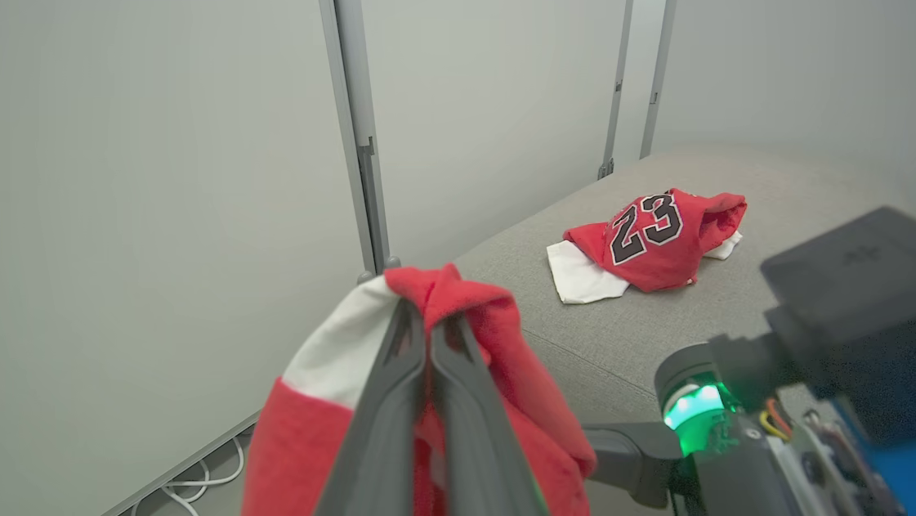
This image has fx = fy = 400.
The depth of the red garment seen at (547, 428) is 105mm.
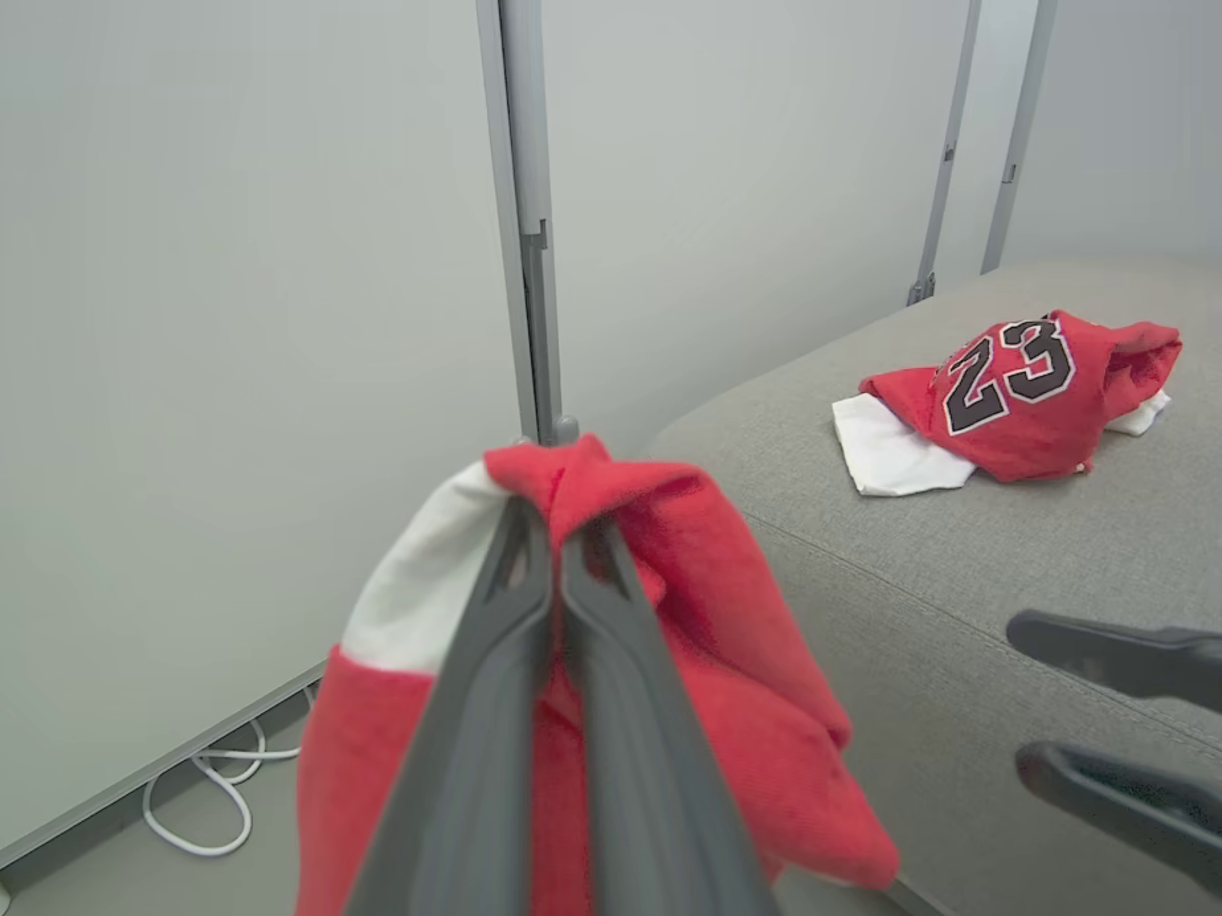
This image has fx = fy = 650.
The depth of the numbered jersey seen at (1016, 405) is 442mm.
